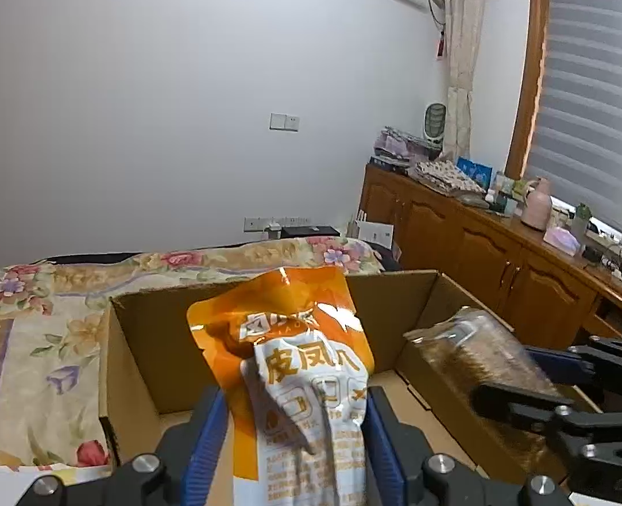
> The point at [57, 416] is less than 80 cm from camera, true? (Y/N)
Y
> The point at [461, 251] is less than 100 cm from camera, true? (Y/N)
N
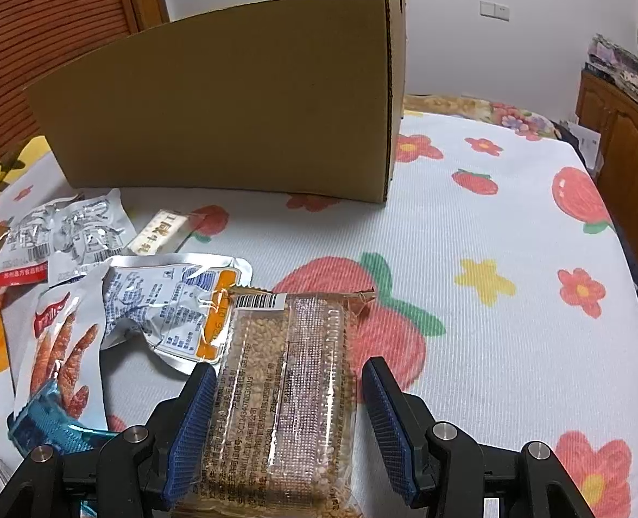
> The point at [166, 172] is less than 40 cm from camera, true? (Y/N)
Y
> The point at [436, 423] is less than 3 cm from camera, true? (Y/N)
N
